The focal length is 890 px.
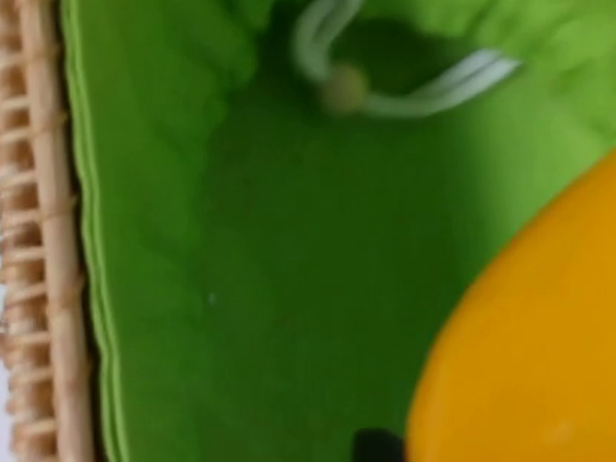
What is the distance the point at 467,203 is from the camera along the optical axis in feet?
0.848

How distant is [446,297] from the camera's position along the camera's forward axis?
0.255 m

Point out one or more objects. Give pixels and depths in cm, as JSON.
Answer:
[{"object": "white drawstring", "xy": [416, 105], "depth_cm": 25.8}, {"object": "glossy fruit", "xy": [610, 373], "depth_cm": 8.9}]

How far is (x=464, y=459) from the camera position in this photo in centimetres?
9.9

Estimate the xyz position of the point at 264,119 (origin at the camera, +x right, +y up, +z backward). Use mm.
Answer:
(-12, 32, -257)

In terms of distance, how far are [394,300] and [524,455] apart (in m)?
0.160

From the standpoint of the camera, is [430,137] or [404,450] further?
[430,137]

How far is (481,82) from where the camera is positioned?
25.8cm

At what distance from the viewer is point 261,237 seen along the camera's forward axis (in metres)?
0.253

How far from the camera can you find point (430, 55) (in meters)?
0.259

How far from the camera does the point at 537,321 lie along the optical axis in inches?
3.75

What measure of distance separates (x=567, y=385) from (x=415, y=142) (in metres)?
0.172

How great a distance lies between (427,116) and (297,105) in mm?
37

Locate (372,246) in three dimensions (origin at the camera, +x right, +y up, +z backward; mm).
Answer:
(18, -4, -256)

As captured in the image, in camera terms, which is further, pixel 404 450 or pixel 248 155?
pixel 248 155

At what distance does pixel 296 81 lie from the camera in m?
0.258

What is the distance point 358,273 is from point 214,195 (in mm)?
47
